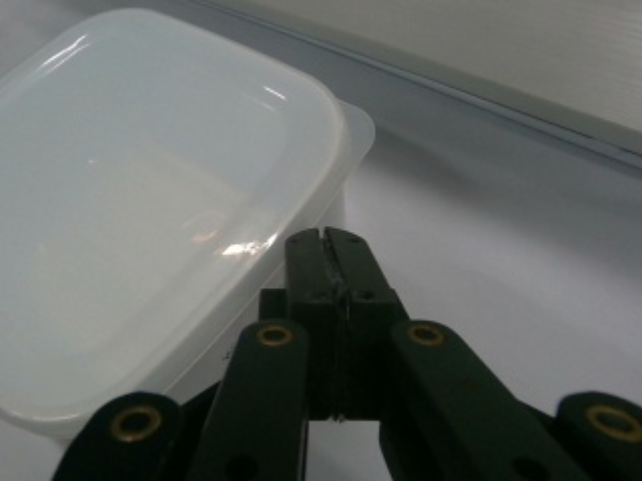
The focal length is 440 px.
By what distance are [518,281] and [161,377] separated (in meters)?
0.13

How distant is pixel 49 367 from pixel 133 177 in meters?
0.09

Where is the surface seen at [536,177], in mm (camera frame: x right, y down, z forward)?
(83, -24, 176)

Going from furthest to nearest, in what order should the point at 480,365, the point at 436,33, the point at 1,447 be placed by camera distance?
the point at 436,33 → the point at 1,447 → the point at 480,365

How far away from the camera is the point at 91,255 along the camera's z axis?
0.572 ft

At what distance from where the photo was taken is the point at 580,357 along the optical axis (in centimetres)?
14.3

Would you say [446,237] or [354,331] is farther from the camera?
[446,237]

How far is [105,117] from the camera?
0.20 meters

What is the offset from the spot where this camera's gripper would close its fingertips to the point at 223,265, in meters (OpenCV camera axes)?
(-0.037, 0.003, 0.054)

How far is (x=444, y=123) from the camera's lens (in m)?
0.19

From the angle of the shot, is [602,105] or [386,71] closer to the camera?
[602,105]

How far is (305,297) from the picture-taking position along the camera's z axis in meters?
0.08

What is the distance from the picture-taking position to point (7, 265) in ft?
0.57

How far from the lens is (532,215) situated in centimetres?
16.8

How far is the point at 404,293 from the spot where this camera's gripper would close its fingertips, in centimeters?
5.7

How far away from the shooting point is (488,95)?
184 mm

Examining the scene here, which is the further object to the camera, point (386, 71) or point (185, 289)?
point (386, 71)

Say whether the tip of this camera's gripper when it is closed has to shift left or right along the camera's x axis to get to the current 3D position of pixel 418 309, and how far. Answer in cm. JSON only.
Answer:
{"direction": "right", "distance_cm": 3.5}

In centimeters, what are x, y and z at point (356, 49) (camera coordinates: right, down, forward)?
(1.6, -9.0, 20.7)

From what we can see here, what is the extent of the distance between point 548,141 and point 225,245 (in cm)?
13.6

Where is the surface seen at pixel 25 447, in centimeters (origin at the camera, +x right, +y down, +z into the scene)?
(-10.6, 7.5, 14.7)

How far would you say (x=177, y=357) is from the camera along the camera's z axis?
0.507ft

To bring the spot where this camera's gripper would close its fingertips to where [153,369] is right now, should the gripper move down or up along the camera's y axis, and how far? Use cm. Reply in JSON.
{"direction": "down", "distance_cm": 3.9}

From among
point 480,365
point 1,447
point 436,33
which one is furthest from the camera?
point 436,33

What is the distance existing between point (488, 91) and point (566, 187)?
0.05m

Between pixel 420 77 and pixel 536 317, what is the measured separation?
0.11 meters

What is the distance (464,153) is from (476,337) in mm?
77
